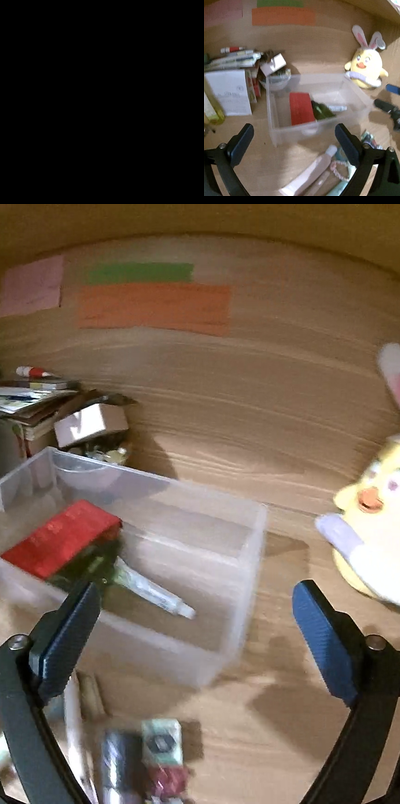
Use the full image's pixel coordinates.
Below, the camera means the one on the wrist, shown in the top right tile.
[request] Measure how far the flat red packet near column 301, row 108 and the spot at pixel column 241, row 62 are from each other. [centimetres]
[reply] The flat red packet near column 301, row 108 and the spot at pixel column 241, row 62 are 17.9 cm apart.
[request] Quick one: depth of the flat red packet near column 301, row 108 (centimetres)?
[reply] Measured from the camera, the flat red packet near column 301, row 108 is 24.6 cm away.
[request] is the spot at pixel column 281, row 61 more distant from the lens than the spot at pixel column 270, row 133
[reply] yes
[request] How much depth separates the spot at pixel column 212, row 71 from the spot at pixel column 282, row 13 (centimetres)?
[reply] The front-to-back separation from the spot at pixel column 212, row 71 back to the spot at pixel column 282, row 13 is 8.4 cm.
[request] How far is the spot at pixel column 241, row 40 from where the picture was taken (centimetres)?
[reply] The estimated depth of the spot at pixel column 241, row 40 from the camera is 24.3 cm.
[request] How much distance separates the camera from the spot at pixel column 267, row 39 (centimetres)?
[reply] The spot at pixel column 267, row 39 appears at a camera distance of 27.9 cm.
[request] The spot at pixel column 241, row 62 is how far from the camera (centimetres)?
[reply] The distance between the lens and the spot at pixel column 241, row 62 is 19.2 cm.
